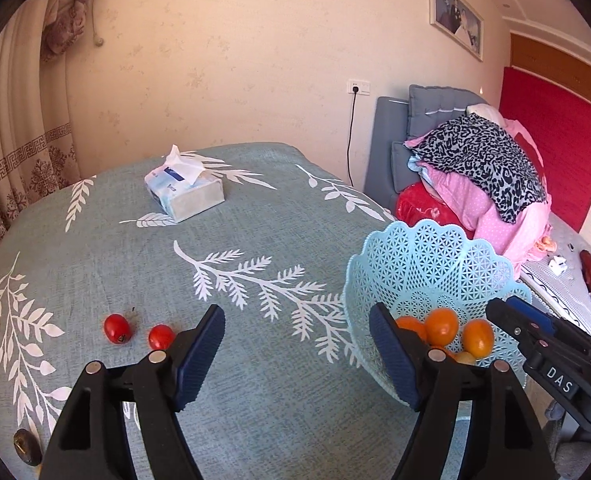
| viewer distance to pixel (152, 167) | 42.8 cm |
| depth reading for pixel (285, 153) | 52.7 cm |
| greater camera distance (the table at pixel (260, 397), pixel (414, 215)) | Pixel (414, 215) |
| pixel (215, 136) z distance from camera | 103.6 cm |
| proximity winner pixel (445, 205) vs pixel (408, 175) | Pixel (445, 205) |
